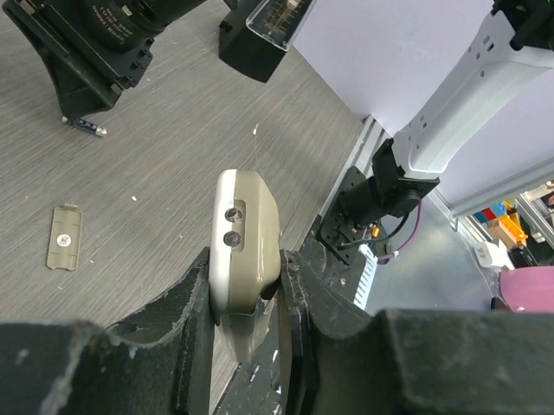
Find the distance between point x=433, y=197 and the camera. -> about 84 cm
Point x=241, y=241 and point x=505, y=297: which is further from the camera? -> point x=505, y=297
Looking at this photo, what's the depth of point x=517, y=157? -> about 77 cm
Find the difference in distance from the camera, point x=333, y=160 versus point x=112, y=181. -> about 29 cm
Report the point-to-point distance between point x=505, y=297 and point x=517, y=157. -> about 30 cm
